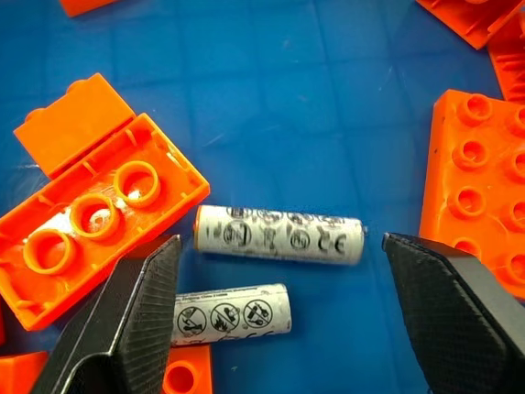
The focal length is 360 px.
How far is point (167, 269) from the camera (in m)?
0.09
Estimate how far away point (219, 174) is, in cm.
12.5
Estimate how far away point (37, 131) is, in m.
0.10
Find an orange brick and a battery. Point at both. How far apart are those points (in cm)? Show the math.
Orange brick: pixel (473, 213), depth ~ 10.7 cm
Battery: pixel (241, 231), depth ~ 10.8 cm
Offset in the image plane ~ 7.0 cm
Depth offset = 10.8 - 10.7 = 0.1 cm
Distance = sqrt(offset in the image plane**2 + depth offset**2) = sqrt(7.0**2 + 0.1**2) = 7.0 cm
